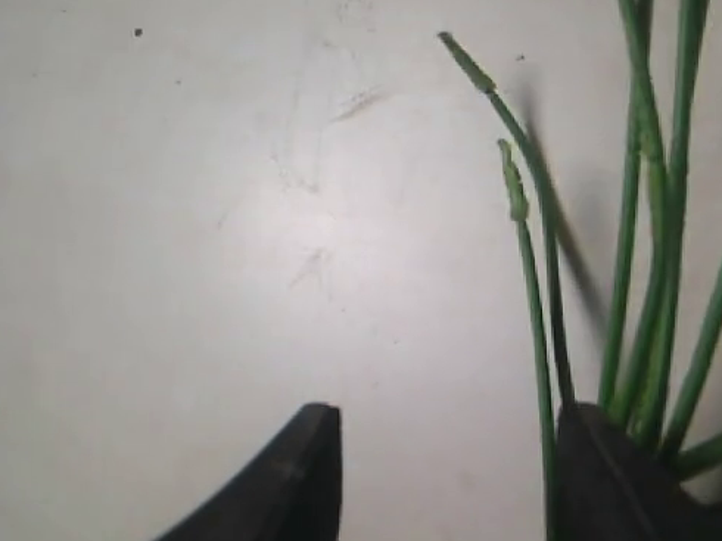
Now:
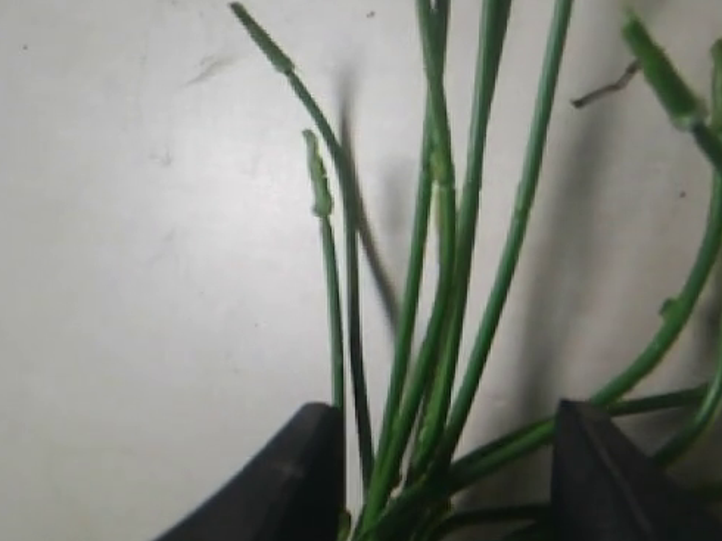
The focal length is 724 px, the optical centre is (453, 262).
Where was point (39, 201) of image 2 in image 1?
[182, 226]
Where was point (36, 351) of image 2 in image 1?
[172, 366]
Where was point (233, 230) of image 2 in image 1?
[378, 252]
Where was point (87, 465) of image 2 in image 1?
[222, 475]
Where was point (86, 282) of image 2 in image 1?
[227, 301]
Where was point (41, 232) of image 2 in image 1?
[183, 254]
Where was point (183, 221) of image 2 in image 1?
[328, 244]
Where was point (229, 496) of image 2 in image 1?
on the gripper
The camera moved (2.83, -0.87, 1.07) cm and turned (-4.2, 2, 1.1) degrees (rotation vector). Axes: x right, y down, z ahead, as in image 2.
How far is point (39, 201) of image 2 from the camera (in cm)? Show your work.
In image 1: (182, 226)
Lens distortion: small
Corrected for the turn = (182, 226) rotated by (4.2, -2, -1.1) degrees = (150, 177)
Shift in x = 150 - 39 = 111 px
Pixels from centre = 150 - 453 = -303 px
Depth = (focal length * move right - pixels from centre * move ahead) / shift = (724 * 2.83 - (-303) * 1.07) / 111 = (2048.92 - (-324.21)) / 111 = 2373.13 / 111 = 21.4 cm
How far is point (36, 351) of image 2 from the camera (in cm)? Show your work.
In image 1: (172, 366)
Lens distortion: small
Corrected for the turn = (172, 366) rotated by (4.2, -2, -1.1) degrees = (146, 319)
Shift in x = 146 - 36 = 110 px
Pixels from centre = 146 - 453 = -307 px
Depth = (focal length * move right - pixels from centre * move ahead) / shift = (724 * 2.83 - (-307) * 1.07) / 110 = (2048.92 - (-328.49)) / 110 = 2377.41 / 110 = 21.6 cm
